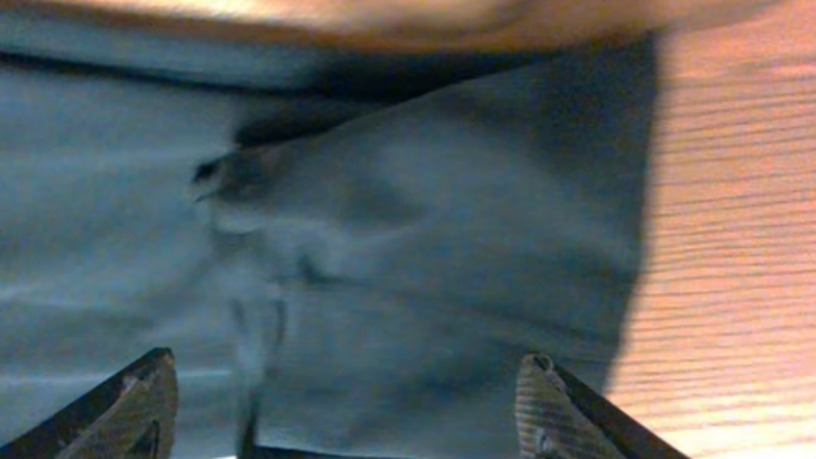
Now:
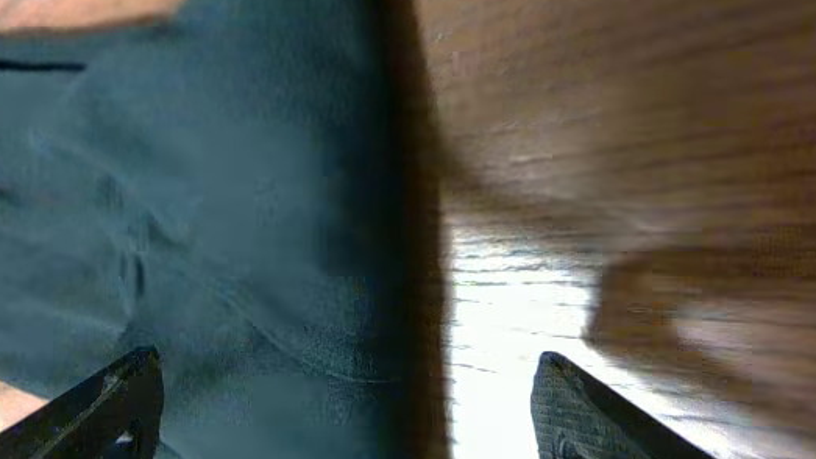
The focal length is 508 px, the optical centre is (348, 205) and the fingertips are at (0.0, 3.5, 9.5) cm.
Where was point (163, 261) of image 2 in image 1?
[320, 299]
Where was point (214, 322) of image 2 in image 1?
[416, 347]
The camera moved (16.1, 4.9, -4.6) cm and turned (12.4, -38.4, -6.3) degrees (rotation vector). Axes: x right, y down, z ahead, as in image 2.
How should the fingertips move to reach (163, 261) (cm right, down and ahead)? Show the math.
Match in image 1: (320, 299)
Lens distortion: small
Corrected for the turn = (320, 299) rotated by (-12.4, 38.4, 6.3) degrees = (699, 478)
Shift in x = 699 - 163 = 536 px
Pixels from centre = 699 - 348 = 351 px
Depth = (focal length × move right - pixels from centre × move ahead) / shift = (508 × 16.1 - 351 × (-4.6)) / 536 = (8178.8 - (-1614.6)) / 536 = 9793.4 / 536 = 18.3 cm
Right of the camera = (x - centre x) × depth / focal length = (163 - 348) × 18.3 / 508 = -6.7 cm
Down from the camera = (y - centre y) × depth / focal length = (261 - 205) × 18.3 / 508 = 2.0 cm
From the fingertips = (right, down, depth) - fingertips = (-6.7, 2.0, 18.3) - (0.0, 3.5, 9.5) = (-6.7, -1.5, 8.8) cm
Between the fingers? no
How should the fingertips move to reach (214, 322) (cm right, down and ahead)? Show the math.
Match in image 1: (416, 347)
Lens distortion: small
Corrected for the turn = (416, 347) rotated by (-12.4, 38.4, 6.3) degrees = (878, 614)
Shift in x = 878 - 214 = 664 px
Pixels from centre = 878 - 348 = 530 px
Depth = (focal length × move right - pixels from centre × move ahead) / shift = (508 × 16.1 - 530 × (-4.6)) / 664 = (8178.8 - (-2438)) / 664 = 10616.8 / 664 = 16.0 cm
Right of the camera = (x - centre x) × depth / focal length = (214 - 348) × 16.0 / 508 = -4.2 cm
Down from the camera = (y - centre y) × depth / focal length = (322 - 205) × 16.0 / 508 = 3.7 cm
From the fingertips = (right, down, depth) - fingertips = (-4.2, 3.7, 16.0) - (0.0, 3.5, 9.5) = (-4.2, 0.2, 6.5) cm
Between the fingers? no
